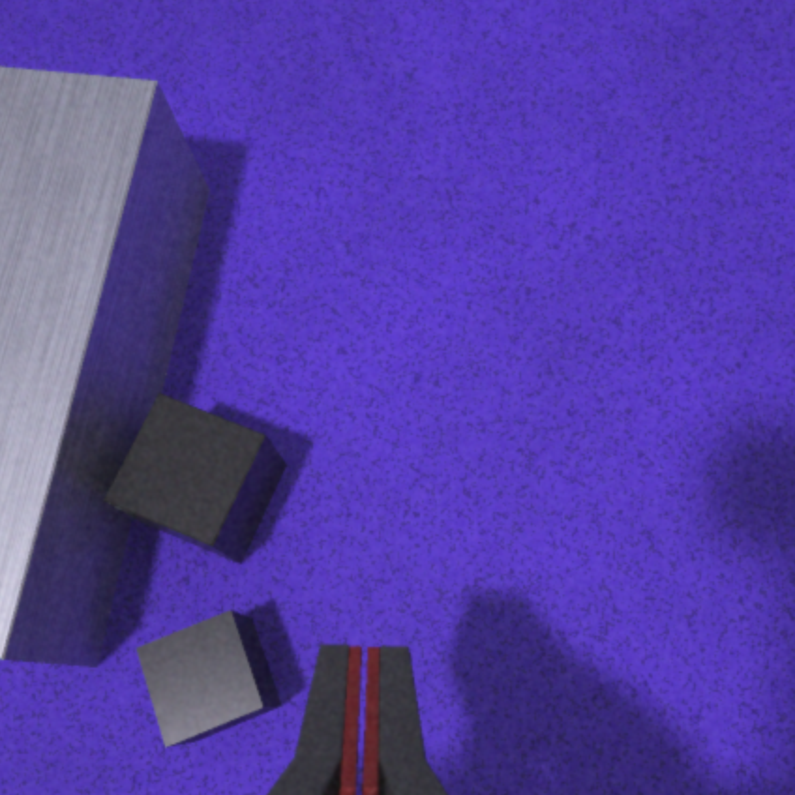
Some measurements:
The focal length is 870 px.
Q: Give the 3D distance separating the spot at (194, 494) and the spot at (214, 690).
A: about 51 mm
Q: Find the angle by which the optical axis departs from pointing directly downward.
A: about 19 degrees
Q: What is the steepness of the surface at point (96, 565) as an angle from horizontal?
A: about 90 degrees
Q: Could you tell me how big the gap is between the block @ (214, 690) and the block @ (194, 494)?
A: about 16 mm
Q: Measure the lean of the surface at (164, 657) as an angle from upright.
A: about 90 degrees
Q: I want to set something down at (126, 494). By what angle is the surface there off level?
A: about 0 degrees
